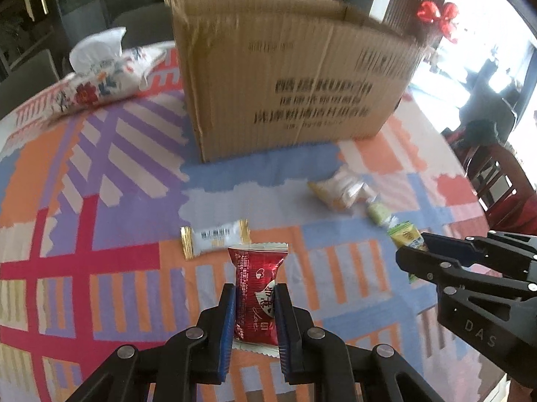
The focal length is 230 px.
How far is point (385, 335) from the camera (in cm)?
16.9
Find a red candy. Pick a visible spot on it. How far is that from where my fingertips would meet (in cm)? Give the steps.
Where the fingertips would meet: at (254, 292), depth ≈ 13.1 cm
Red candy: at (256, 262), depth ≈ 12.2 cm
Forward = object depth − fingertip depth = 12.2 − 13.1 = -0.9 cm
Right of the fingertips ≈ 0.1 cm
Down from the fingertips ≈ -1.9 cm
Straight-line distance = √(forward² + right² + down²) = √((-0.9)² + 0.1² + (-1.9)²) = 2.1 cm
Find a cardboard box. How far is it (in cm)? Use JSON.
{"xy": [274, 72], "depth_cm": 13.8}
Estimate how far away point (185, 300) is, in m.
0.173
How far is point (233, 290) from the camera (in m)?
0.110
